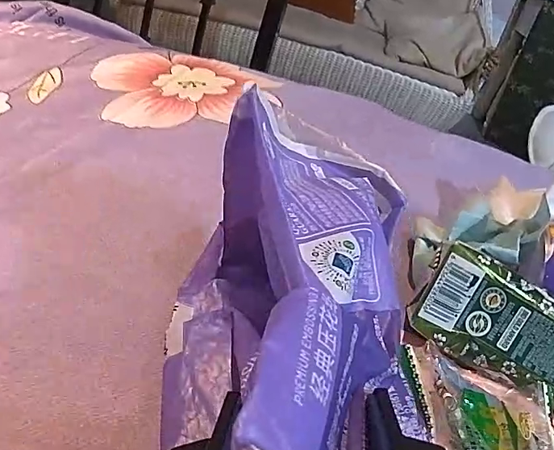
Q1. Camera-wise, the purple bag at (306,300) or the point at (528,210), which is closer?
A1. the purple bag at (306,300)

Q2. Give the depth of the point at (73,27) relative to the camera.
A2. 49.6 cm

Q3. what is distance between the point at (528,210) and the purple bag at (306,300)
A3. 22.9 cm

